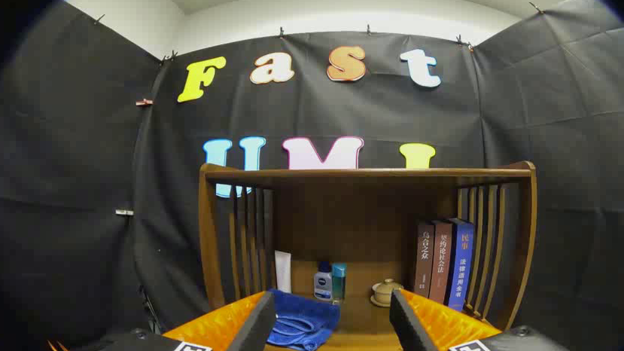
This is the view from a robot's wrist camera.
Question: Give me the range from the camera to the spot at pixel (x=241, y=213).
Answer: 52.6 centimeters

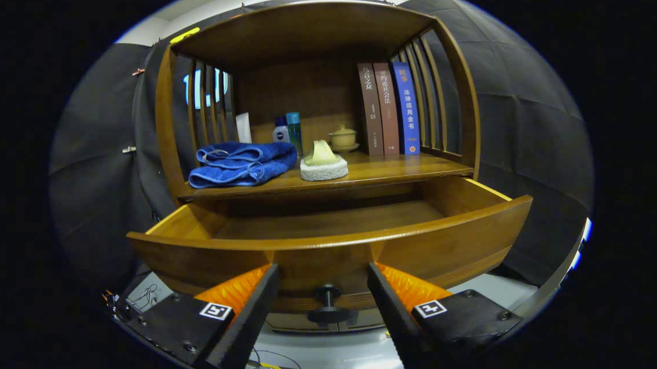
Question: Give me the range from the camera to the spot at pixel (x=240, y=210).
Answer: 43.7 centimeters

